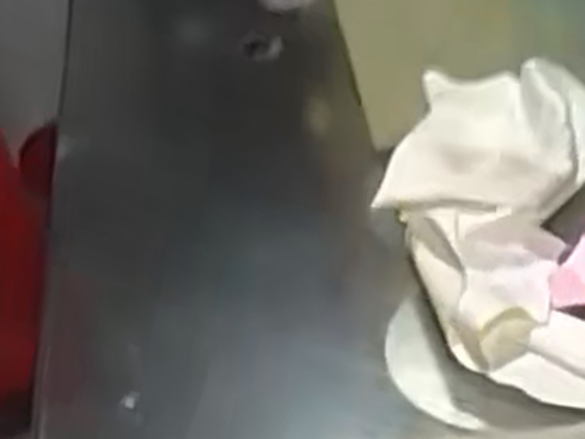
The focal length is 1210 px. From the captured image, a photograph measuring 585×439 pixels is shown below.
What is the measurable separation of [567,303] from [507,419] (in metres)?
0.063

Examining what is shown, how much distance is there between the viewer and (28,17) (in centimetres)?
170.9

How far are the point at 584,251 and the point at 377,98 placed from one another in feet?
0.959

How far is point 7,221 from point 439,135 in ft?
2.731

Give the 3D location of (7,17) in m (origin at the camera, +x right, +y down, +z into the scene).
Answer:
(-0.398, -0.282, 1.721)

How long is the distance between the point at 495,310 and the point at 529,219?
7.0 cm

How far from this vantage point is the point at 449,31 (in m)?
0.769

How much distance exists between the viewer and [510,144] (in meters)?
0.585

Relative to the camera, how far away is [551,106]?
2.015 feet

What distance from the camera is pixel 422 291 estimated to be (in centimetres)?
53.0

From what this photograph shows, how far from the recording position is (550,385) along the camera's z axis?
472 millimetres

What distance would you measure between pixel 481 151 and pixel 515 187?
30 millimetres

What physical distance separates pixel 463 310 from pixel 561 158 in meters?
0.112

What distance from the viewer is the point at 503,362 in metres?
0.485

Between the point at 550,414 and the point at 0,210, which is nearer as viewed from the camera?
the point at 550,414

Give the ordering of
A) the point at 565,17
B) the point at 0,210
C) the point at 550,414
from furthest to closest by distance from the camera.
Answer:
1. the point at 0,210
2. the point at 565,17
3. the point at 550,414

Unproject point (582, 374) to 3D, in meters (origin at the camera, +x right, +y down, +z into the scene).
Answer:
(0.115, 0.061, 0.472)

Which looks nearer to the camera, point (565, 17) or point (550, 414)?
point (550, 414)

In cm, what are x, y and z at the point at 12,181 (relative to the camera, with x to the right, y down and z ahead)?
(-30.8, -4.2, 136.0)

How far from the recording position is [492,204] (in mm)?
544

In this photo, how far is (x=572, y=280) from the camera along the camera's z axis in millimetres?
518

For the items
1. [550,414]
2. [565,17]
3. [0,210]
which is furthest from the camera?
[0,210]
